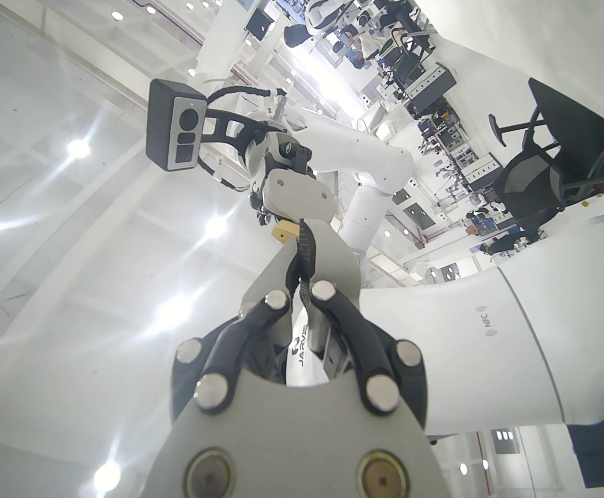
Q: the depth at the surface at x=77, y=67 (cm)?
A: The surface at x=77, y=67 sits about 417.4 centimeters away.
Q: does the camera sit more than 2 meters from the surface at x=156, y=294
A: Yes
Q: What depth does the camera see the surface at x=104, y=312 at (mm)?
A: It's about 3653 millimeters away.
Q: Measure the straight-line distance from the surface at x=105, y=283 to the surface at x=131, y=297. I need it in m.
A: ~0.495 meters
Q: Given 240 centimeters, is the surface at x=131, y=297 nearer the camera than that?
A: No
